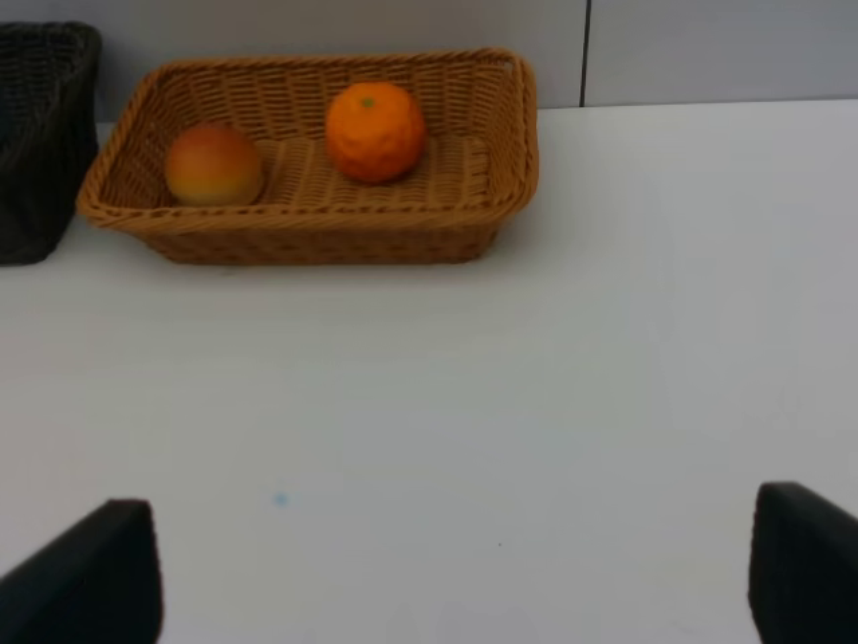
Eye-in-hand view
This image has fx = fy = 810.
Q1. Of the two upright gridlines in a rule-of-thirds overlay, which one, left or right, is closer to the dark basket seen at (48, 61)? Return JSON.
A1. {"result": "left"}

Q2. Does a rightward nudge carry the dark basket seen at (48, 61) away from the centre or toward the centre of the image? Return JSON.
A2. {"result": "toward the centre"}

